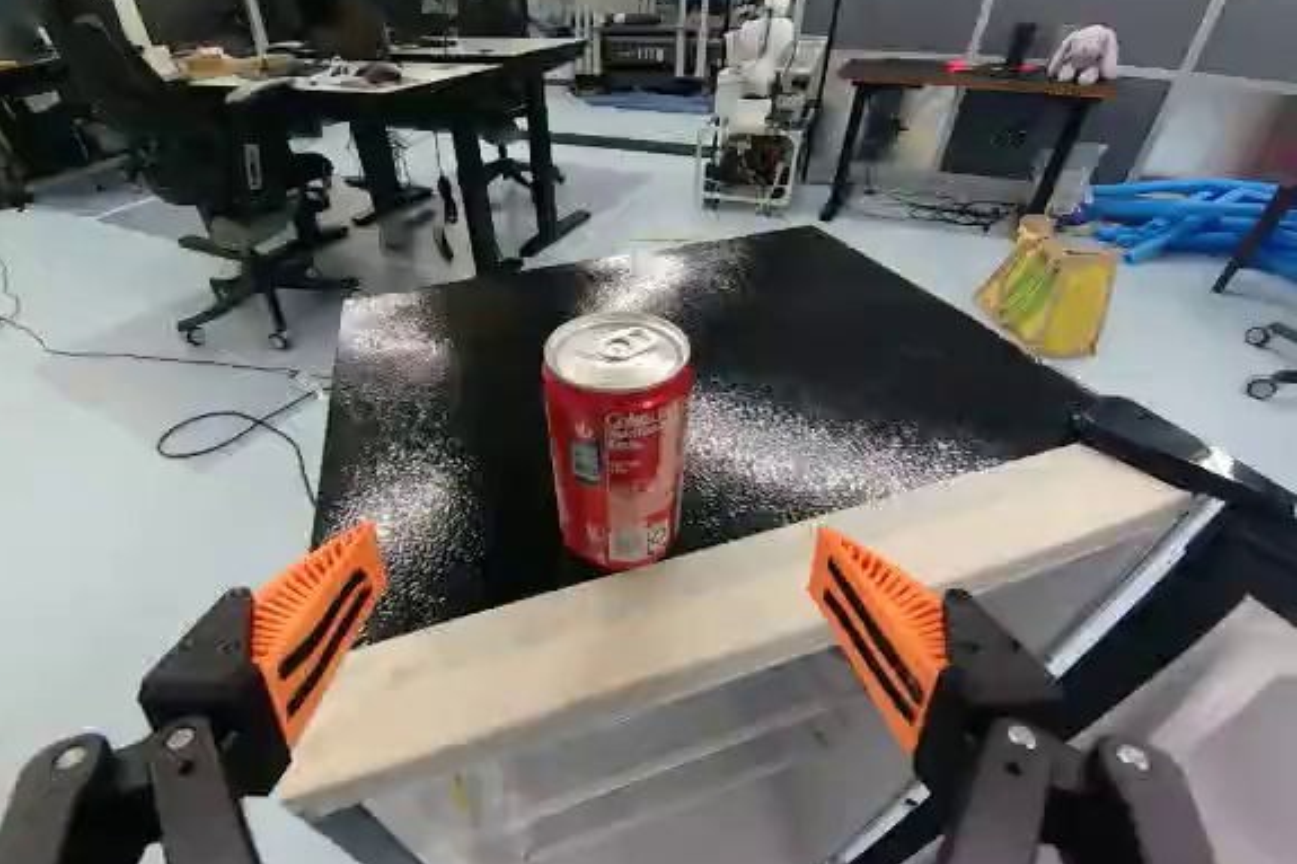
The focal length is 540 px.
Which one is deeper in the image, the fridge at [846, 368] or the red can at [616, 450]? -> the fridge
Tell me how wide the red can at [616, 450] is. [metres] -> about 0.053 metres
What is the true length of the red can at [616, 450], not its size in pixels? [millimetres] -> about 113 millimetres
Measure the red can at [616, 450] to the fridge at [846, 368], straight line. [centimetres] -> about 23.7 centimetres
